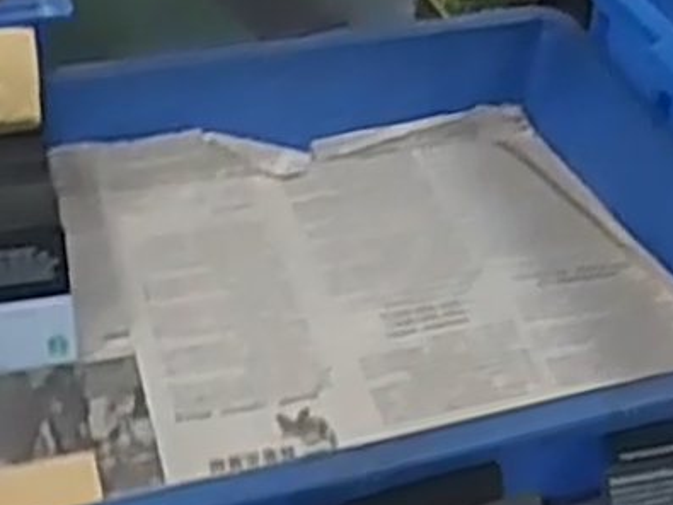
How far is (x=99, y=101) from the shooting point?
22.38 inches

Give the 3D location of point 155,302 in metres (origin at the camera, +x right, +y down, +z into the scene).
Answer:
(-0.072, 0.020, 0.523)

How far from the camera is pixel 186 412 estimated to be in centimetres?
48.2

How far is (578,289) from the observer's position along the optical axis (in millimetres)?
532

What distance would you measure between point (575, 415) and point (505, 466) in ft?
0.091

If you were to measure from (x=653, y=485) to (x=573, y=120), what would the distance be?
21.8 centimetres

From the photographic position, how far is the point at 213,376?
0.497 m

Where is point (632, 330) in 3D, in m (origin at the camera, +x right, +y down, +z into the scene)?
(0.118, 0.031, 0.521)

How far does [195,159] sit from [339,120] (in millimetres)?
71

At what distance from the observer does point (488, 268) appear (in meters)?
0.541

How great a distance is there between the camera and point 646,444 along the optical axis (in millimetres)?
423

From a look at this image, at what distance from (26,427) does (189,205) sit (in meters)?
0.139

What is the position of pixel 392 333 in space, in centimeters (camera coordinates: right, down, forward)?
(2.2, 3.2, 51.5)

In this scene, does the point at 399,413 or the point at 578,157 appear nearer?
the point at 399,413

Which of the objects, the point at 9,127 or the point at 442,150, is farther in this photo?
the point at 442,150

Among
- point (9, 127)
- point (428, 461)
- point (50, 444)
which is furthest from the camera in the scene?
point (9, 127)

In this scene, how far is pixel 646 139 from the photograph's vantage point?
0.554 metres

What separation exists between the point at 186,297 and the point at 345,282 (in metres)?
0.065

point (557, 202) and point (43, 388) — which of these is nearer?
point (43, 388)

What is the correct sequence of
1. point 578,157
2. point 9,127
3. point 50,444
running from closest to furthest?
1. point 50,444
2. point 9,127
3. point 578,157

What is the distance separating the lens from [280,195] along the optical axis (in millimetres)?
578

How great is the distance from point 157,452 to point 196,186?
5.96 inches

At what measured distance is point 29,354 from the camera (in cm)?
49.0
